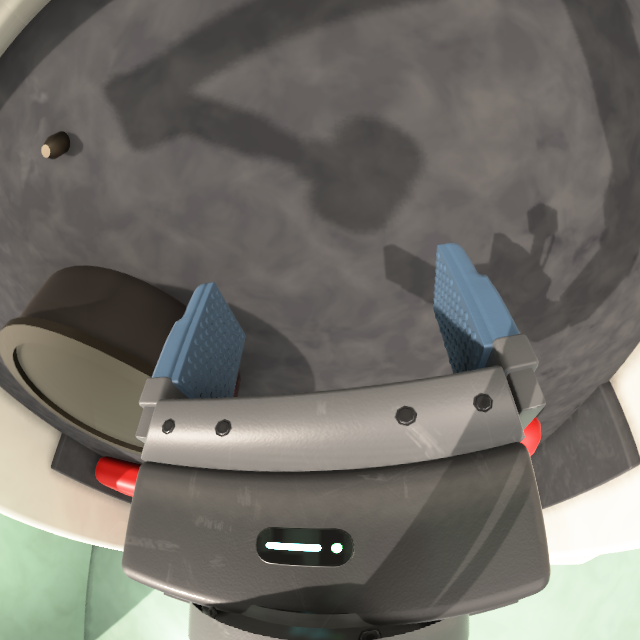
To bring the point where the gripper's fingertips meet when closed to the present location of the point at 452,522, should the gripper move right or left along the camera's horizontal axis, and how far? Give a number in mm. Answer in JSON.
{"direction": "right", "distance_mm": 20}

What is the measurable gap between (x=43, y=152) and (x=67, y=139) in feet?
0.079

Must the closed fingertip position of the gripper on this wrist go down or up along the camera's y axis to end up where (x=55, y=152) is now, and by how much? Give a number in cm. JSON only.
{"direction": "up", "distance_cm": 12.6}

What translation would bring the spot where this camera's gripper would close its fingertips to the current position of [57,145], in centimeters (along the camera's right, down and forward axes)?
(-21.8, -13.1, 1.3)

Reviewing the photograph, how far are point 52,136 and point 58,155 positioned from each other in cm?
1.9

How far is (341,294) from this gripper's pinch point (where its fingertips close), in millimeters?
157

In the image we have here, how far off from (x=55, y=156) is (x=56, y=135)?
18mm

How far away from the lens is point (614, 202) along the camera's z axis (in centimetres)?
18.0

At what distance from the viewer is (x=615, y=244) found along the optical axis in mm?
214

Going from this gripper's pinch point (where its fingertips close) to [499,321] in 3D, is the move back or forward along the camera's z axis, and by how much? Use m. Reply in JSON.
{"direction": "back", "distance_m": 0.054}

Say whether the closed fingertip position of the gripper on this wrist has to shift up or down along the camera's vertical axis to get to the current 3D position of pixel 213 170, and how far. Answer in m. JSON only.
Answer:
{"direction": "up", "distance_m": 0.102}

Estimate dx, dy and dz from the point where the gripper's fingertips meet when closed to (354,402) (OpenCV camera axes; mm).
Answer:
(4, 30, -66)

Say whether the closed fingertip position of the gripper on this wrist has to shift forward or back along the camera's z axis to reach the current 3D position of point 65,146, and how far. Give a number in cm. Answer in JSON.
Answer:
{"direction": "forward", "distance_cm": 2.2}

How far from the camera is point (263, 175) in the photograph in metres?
0.200

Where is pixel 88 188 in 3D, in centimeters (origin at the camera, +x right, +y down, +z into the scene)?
(-20.8, -11.8, 19.2)

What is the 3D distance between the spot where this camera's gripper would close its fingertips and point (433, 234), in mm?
152

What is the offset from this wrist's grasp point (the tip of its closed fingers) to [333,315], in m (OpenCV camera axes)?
(0.010, 0.006, 0.177)

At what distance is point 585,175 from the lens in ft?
0.556

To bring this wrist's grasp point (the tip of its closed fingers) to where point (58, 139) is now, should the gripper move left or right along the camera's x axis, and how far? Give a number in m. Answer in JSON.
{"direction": "left", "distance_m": 0.218}

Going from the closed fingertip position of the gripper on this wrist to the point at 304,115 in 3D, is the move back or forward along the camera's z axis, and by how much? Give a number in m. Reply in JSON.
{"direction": "forward", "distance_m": 0.037}
